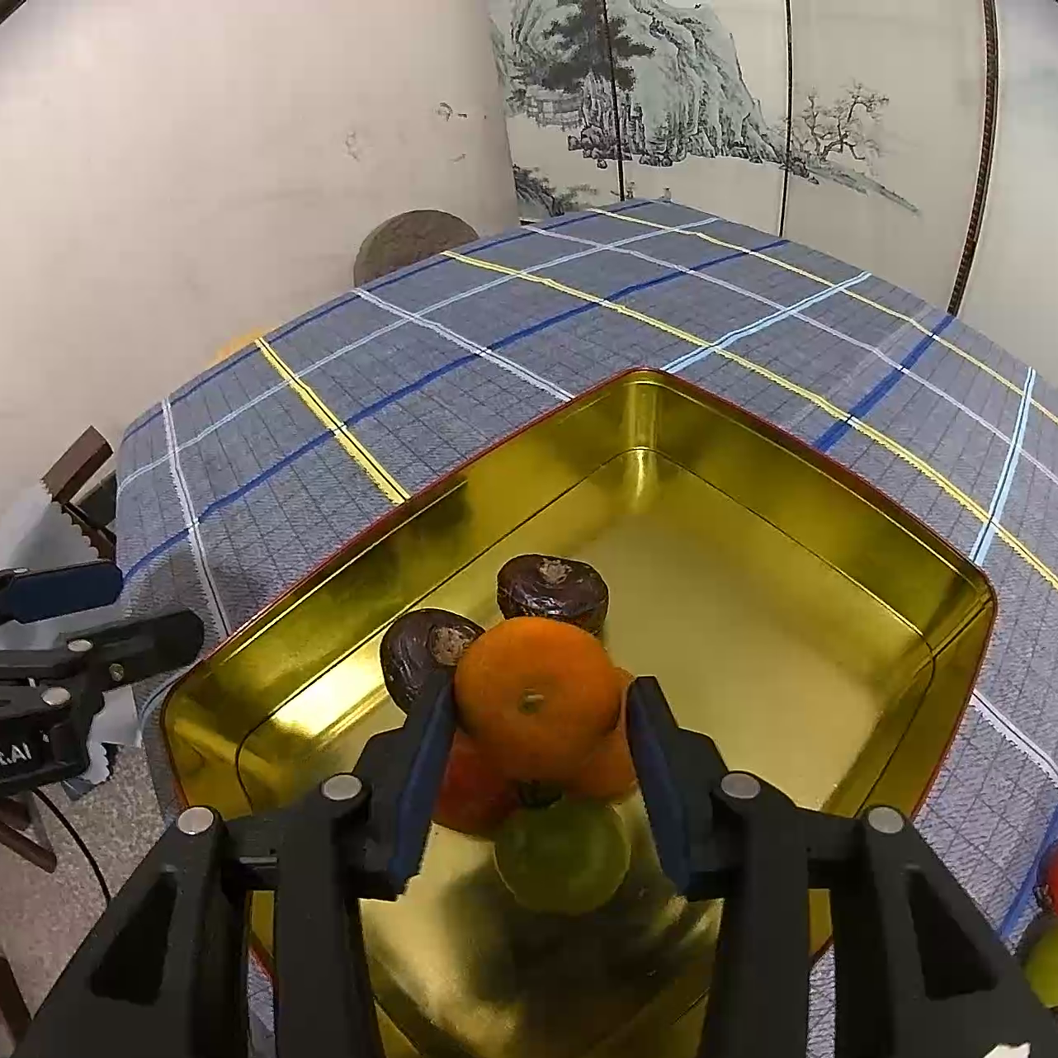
From where the camera stands, is the brown fruit near (543,586) or the green fruit near (562,858) closer?

the green fruit

I want to know how far the orange fruit near (539,687) is from the camera. Round it. Say it as you would aloud.

ten centimetres

Would the orange fruit near (539,687) make it through a 6 centimetres-wide passage?

yes

